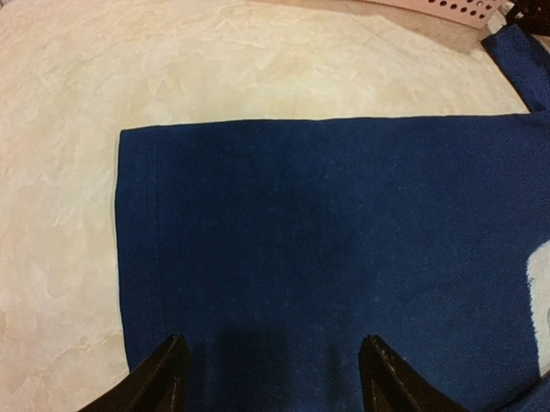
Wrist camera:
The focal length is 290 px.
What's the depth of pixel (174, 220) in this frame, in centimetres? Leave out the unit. 15.6
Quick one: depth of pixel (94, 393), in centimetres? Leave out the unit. 12.0
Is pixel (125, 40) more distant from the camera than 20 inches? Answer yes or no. No
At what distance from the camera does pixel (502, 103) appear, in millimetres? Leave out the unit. 209
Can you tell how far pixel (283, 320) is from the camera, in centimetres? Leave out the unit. 14.0
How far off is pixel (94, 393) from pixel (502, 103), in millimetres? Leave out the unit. 391
